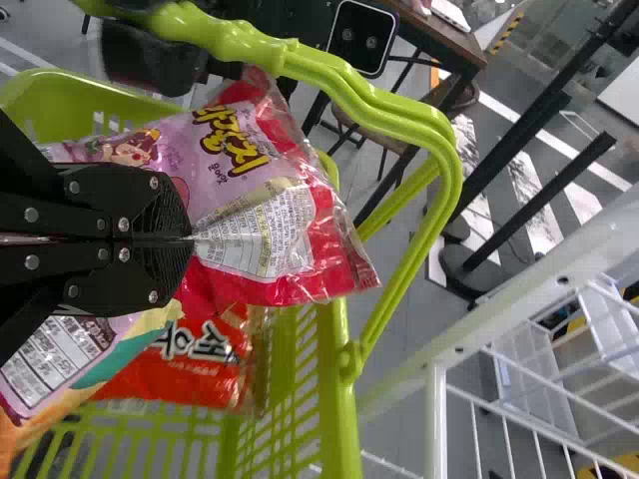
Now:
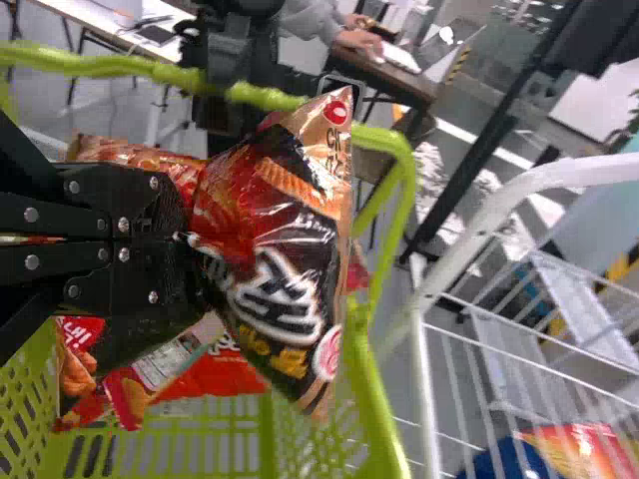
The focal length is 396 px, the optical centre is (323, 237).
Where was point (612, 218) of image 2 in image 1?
out of view
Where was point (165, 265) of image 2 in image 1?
on the gripper
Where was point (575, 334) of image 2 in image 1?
[598, 346]
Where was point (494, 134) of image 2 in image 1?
[542, 113]
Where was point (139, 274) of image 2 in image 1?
on the gripper
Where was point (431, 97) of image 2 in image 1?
[481, 61]
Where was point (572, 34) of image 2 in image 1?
out of view
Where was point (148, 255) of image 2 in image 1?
on the gripper
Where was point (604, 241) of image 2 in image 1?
out of view
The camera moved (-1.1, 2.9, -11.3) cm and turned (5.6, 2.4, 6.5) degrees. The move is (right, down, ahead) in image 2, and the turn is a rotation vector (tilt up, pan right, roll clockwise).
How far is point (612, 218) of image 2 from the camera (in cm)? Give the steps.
Same point in image 1: out of view, so can't triangulate
Depth ≈ 179.6 cm
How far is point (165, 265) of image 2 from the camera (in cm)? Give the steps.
Same point in image 1: it moves with the camera, so can't triangulate
Depth ≈ 15.9 cm
